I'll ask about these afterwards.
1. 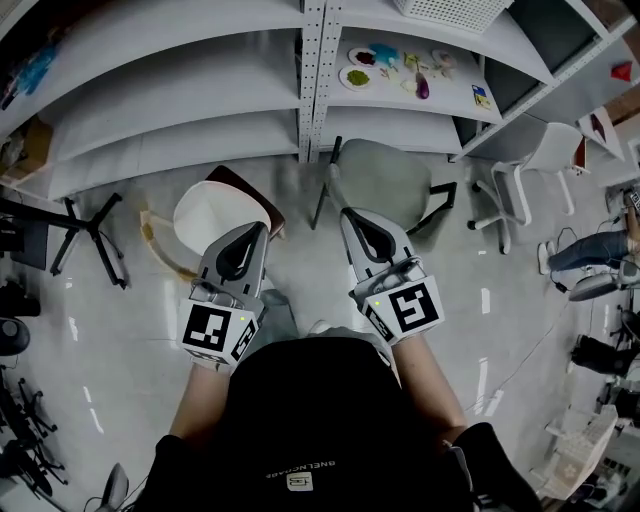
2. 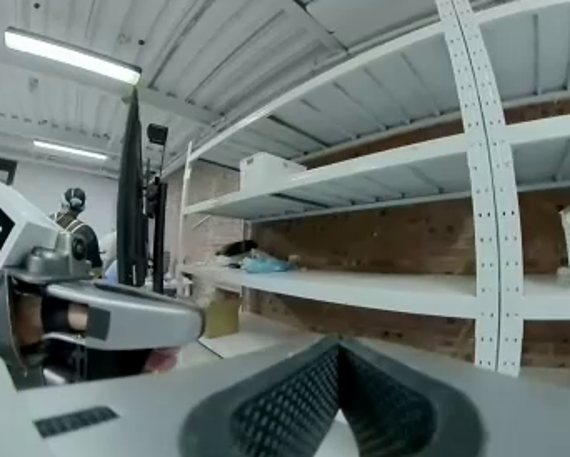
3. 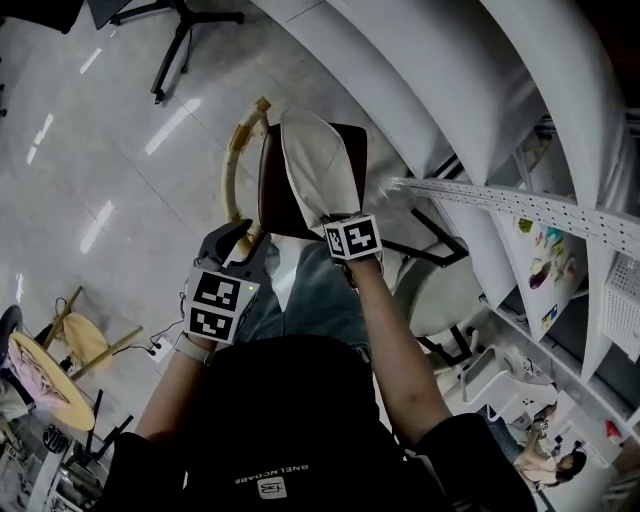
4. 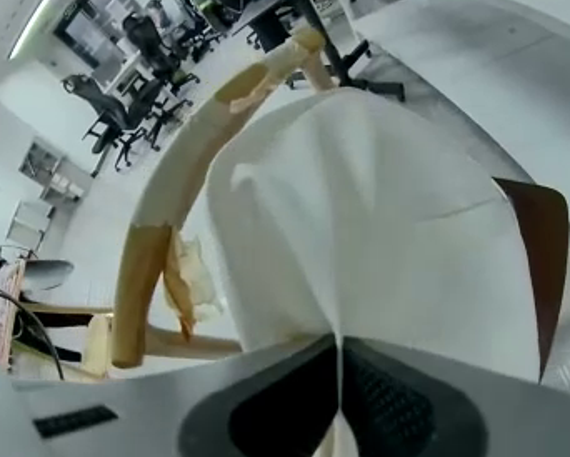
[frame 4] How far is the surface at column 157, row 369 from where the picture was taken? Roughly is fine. 1.2 m or so.
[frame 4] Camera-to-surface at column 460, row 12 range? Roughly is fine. Somewhere near 0.8 m.
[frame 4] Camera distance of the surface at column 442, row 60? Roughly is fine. It's roughly 0.7 m from the lens.
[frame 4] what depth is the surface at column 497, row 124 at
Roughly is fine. 0.5 m from the camera.
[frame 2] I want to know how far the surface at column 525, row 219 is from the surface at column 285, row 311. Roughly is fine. Around 1.7 m, point to point.
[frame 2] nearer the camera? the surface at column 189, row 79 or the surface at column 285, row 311 the surface at column 285, row 311
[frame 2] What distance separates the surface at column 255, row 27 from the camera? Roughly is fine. 1.7 m or so.
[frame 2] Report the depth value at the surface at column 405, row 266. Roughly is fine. That's 1.3 m.
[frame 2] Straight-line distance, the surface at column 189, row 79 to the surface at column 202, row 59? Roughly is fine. About 0.4 m.
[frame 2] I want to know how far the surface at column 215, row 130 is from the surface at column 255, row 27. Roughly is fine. It comes to 1.5 m.
